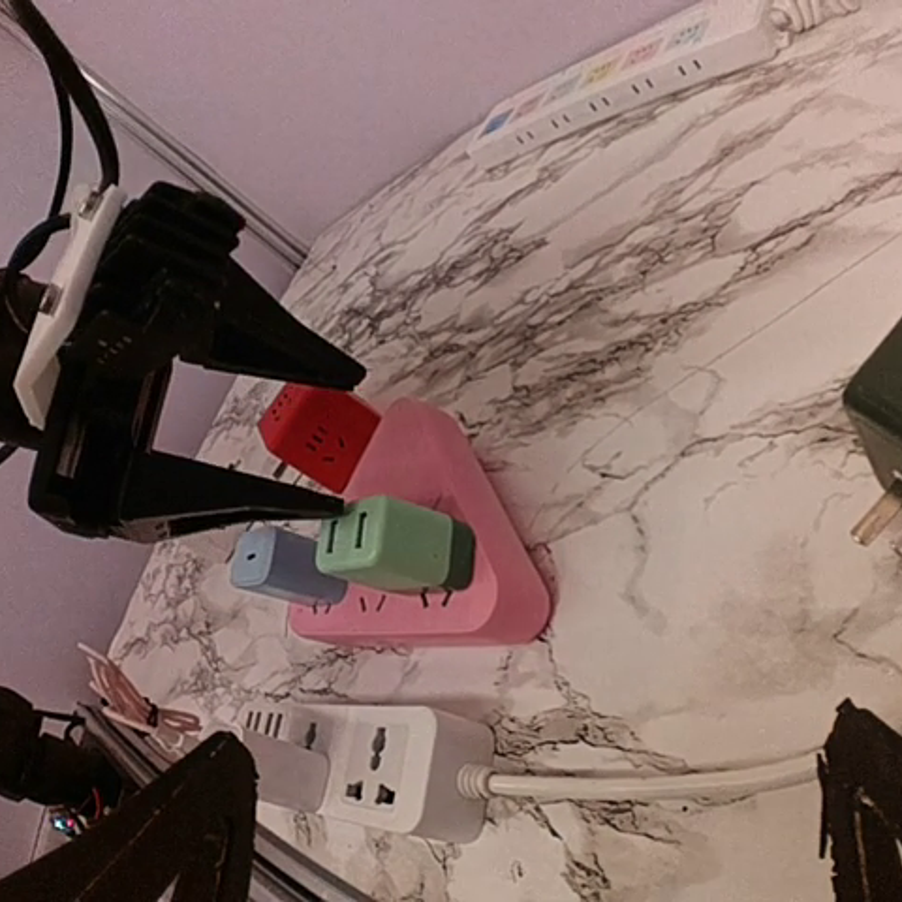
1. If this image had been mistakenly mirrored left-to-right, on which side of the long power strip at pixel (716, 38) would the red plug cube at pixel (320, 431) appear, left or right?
Right
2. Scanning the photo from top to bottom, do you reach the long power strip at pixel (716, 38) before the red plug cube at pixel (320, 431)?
Yes
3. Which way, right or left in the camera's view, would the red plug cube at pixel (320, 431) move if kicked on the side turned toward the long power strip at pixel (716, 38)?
Left
